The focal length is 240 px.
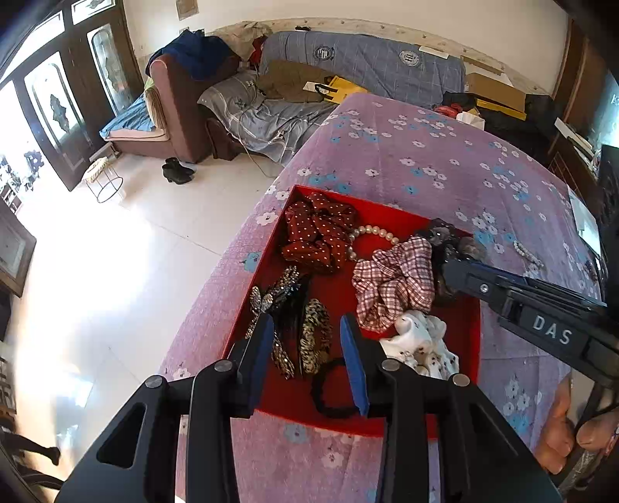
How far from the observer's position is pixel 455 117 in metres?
0.884

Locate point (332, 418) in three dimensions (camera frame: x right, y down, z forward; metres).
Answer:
(0.022, 0.141, 0.176)

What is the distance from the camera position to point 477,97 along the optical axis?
31.70 inches

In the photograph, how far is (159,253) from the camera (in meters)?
1.203

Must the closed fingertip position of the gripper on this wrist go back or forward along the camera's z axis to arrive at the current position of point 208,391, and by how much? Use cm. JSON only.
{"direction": "back", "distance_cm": 6.8}

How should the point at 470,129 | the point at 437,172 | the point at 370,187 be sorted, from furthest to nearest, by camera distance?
1. the point at 470,129
2. the point at 437,172
3. the point at 370,187

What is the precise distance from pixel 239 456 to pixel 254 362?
166 mm

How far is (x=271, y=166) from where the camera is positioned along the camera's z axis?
4.987 ft

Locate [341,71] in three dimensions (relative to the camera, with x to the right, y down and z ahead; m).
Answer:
(0.218, -1.219, 1.191)

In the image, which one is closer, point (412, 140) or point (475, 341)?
point (475, 341)

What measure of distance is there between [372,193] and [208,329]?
0.276 metres

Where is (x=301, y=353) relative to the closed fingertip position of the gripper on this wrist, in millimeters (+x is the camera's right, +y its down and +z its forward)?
(-5, 40, 46)

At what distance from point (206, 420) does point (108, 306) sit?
152.7 centimetres

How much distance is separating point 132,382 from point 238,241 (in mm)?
1149

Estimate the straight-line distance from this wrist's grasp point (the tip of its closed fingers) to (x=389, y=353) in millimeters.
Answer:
94

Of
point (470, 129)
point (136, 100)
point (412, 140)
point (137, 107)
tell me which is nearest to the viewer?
point (412, 140)

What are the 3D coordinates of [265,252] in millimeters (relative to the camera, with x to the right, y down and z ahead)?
(-41, -6, 227)

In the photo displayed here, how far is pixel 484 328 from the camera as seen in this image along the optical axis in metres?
0.217

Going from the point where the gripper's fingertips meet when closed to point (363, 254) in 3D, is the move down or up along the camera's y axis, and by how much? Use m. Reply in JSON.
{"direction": "up", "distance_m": 0.039}

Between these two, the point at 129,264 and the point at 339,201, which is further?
the point at 129,264

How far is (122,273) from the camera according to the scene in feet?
3.738

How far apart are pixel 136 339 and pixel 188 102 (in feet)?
4.809

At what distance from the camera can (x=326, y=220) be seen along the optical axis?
0.250 metres

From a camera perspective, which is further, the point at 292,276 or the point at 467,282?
the point at 292,276

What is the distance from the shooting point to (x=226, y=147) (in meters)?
1.500

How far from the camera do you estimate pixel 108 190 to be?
1.574 meters

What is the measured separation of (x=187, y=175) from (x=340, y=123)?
1.471 meters
